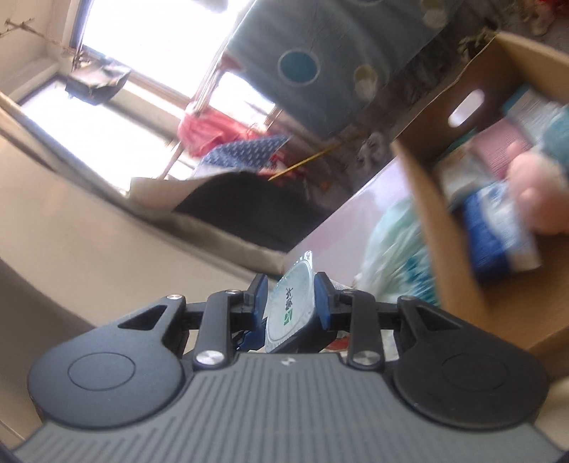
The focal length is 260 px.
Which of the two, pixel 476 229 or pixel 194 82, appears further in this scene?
pixel 194 82

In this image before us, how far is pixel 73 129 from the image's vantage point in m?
1.39

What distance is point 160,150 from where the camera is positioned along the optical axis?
1.82 metres

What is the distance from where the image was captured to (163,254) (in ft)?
2.20

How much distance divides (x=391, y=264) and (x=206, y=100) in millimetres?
1628

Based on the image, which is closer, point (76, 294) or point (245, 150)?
point (76, 294)

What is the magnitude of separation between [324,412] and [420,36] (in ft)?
5.09

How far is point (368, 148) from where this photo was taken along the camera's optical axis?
1.48 meters

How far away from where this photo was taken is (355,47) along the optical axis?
115.2 centimetres

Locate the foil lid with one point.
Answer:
(290, 306)

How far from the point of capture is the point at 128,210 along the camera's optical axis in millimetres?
688

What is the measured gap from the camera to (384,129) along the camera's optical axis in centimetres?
153.2

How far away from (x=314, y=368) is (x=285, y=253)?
3.122 feet

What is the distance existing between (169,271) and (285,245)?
47.8 centimetres

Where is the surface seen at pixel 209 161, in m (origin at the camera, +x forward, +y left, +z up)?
(1.025, 0.313, 0.231)

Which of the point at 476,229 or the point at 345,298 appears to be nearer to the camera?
the point at 345,298

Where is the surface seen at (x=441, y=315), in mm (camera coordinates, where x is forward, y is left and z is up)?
(71, -50, -31)

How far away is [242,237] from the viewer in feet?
3.02
